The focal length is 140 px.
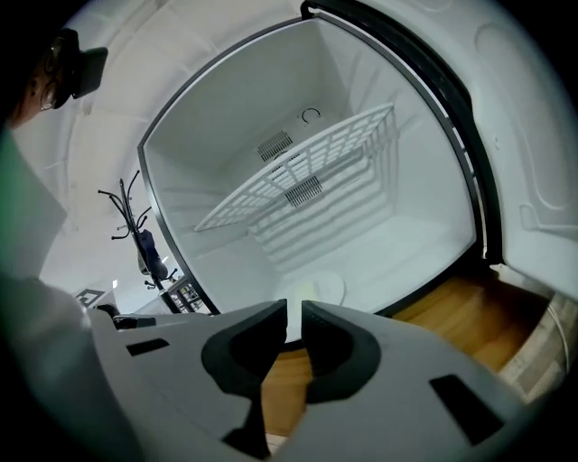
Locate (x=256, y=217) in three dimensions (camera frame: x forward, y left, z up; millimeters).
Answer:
(355, 90, 39)

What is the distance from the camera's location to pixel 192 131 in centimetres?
21.8

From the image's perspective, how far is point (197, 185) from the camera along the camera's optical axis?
27.3cm

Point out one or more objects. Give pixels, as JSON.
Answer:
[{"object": "coat rack", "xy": [135, 234]}, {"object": "white wire shelf", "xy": [298, 171]}]

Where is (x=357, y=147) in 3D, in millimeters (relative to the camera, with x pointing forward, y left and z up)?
(276, -157, 200)

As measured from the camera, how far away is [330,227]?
0.33 meters

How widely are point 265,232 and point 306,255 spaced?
0.13 m

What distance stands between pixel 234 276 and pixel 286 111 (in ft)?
1.35

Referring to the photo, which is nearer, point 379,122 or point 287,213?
point 379,122

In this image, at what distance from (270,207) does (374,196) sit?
260 mm

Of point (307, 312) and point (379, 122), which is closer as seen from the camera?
point (307, 312)

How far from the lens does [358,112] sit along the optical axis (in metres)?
0.21

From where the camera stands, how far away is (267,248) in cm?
36.4

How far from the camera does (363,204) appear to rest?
0.30m

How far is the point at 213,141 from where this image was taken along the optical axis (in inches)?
10.60

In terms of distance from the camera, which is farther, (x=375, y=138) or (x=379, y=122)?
(x=375, y=138)

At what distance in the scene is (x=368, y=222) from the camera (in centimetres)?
30.5

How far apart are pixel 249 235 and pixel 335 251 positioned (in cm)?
22.1
